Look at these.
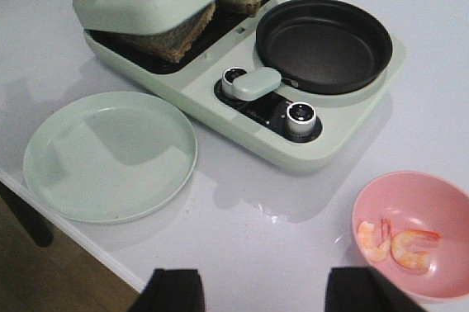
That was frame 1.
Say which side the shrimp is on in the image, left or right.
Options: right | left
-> right
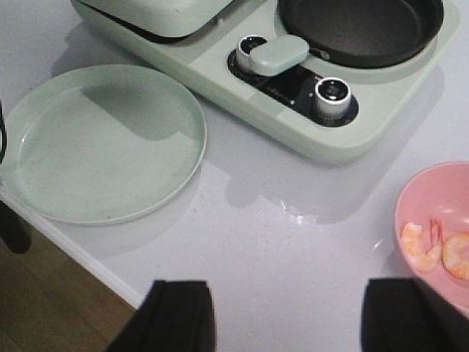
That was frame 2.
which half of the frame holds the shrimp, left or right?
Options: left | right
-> right
